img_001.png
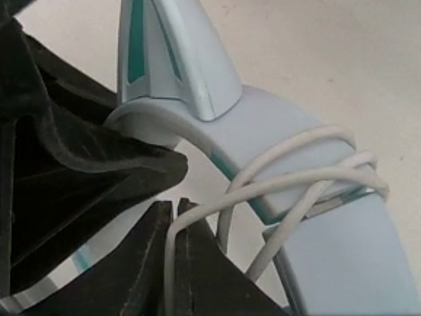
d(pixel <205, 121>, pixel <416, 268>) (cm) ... 26.2
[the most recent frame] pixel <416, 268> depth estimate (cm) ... 34.6
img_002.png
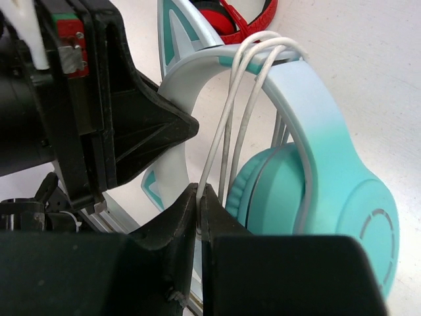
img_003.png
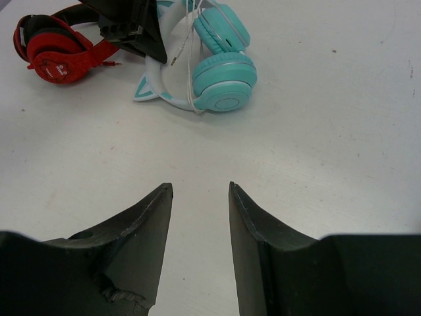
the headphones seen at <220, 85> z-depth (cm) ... 32.6
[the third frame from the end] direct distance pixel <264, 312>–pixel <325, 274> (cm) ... 3.5
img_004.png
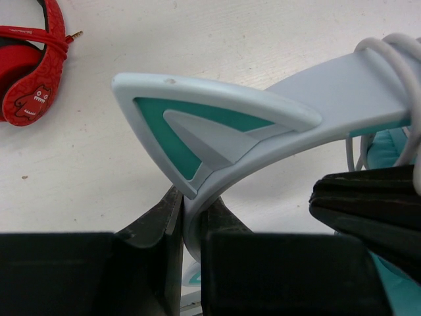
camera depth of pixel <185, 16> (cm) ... 30.5
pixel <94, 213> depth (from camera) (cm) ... 32.3
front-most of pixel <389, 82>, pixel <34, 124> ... pixel <389, 82>
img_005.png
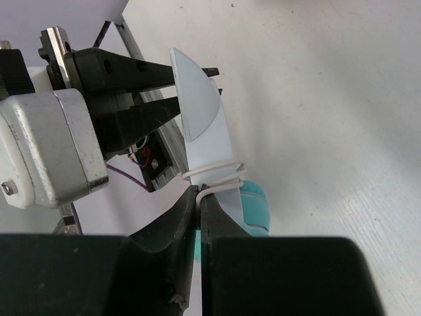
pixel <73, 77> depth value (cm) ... 13.4
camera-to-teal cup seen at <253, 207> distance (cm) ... 19.7
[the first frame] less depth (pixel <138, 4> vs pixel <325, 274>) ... pixel <325, 274>
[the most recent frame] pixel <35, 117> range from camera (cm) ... 8.4
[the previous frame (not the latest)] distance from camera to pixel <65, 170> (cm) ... 31.6
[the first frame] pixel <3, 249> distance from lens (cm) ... 14.0
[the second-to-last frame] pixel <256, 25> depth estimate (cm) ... 31.0
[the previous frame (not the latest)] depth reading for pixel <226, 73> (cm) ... 31.4
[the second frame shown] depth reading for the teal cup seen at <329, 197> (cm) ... 9.3
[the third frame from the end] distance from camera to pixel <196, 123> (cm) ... 38.5
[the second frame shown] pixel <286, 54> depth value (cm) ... 10.1
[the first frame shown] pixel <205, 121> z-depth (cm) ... 12.9
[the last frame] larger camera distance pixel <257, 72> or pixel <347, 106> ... pixel <257, 72>
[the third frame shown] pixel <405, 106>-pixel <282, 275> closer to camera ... pixel <282, 275>
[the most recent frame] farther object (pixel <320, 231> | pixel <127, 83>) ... pixel <320, 231>
